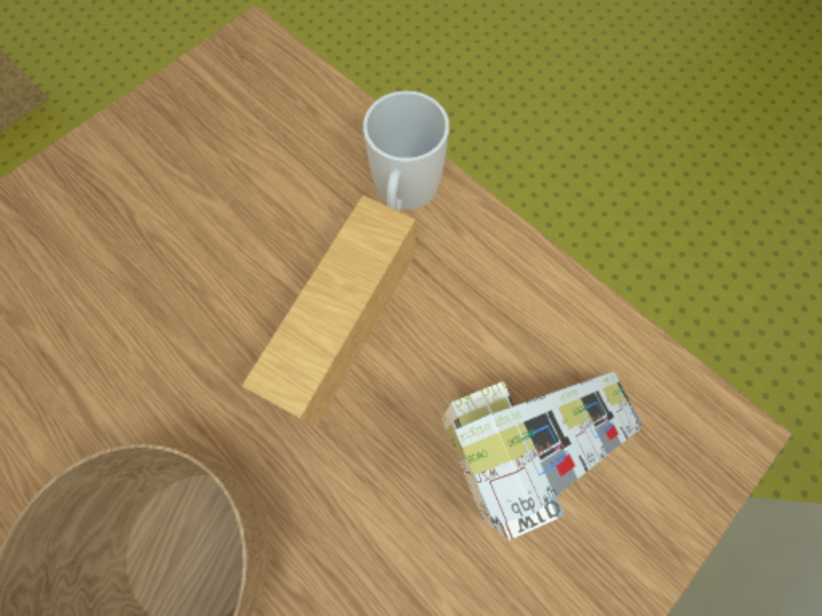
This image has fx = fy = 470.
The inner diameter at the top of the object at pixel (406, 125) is 3.1 in.
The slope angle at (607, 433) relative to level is 48 deg.
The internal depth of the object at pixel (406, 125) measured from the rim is 3.7 in.
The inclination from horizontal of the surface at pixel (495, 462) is 42 deg.
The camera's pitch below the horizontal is 71 deg.
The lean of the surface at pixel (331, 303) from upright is 90 deg.
